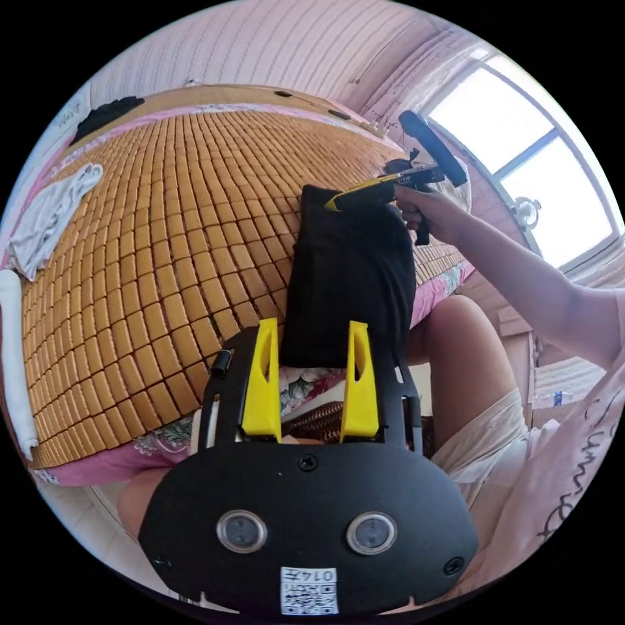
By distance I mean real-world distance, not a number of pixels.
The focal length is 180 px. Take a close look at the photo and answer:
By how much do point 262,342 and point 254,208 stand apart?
0.214m

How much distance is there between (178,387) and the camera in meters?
0.132

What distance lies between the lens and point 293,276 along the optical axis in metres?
0.205

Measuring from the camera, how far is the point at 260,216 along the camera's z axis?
0.723 ft

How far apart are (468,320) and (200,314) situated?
0.429 m

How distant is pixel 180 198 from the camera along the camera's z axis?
0.579 ft

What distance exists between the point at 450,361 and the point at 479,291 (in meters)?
1.488

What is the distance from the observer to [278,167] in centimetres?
27.1

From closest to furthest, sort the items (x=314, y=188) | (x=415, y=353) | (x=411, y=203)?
(x=411, y=203)
(x=314, y=188)
(x=415, y=353)

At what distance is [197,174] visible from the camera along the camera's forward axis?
0.648 ft

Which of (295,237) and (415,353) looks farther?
(415,353)

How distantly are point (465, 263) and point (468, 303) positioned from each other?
1.143ft

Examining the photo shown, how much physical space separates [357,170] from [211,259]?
1.515 ft

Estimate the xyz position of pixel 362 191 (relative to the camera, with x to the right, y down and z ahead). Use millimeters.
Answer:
(64, -175, 212)

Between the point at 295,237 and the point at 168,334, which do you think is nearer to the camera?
the point at 168,334

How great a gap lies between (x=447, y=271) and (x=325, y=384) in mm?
442

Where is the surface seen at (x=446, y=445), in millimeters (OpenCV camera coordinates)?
(216, 210, 211)

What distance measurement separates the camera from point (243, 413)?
6.3 centimetres

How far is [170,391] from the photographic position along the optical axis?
0.419ft

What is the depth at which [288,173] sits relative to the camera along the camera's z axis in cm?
27.7

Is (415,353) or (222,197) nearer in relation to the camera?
(222,197)

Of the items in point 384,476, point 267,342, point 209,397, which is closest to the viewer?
point 384,476

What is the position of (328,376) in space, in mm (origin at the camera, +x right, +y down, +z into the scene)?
(15, 69, 210)
